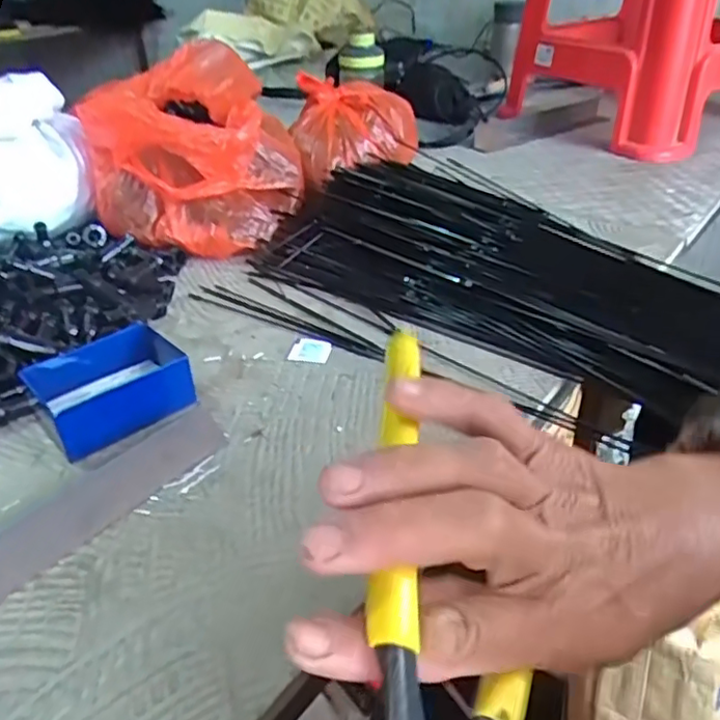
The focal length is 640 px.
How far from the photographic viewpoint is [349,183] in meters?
0.797

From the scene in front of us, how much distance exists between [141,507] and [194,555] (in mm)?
66

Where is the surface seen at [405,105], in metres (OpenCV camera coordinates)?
(0.067, -0.380, 0.952)

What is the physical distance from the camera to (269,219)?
2.645ft

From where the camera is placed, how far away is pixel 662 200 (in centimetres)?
85.9

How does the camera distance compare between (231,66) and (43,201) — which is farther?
(231,66)

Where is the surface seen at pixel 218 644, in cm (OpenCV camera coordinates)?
(-7.7, 15.6, 34.9)

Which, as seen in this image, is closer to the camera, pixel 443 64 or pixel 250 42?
pixel 443 64

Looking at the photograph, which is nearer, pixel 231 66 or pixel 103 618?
pixel 103 618

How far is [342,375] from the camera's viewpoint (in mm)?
563

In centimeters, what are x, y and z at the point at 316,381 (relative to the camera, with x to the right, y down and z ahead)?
(-3.8, 1.9, 55.9)

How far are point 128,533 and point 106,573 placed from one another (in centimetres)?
3.2

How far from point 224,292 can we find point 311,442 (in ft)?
0.934

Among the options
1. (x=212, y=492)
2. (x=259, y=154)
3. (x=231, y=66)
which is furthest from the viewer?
(x=231, y=66)

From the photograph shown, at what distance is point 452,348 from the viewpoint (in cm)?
59.3

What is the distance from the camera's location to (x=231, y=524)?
419 millimetres

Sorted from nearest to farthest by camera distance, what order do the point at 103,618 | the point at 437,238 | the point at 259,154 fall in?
the point at 103,618 < the point at 437,238 < the point at 259,154

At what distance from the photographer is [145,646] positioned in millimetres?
350

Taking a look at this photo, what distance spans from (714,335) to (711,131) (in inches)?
22.64

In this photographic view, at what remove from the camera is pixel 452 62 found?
1485 mm

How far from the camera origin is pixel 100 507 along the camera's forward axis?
1.414ft

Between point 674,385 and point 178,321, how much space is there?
471 millimetres

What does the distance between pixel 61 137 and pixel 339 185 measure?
1.155 feet
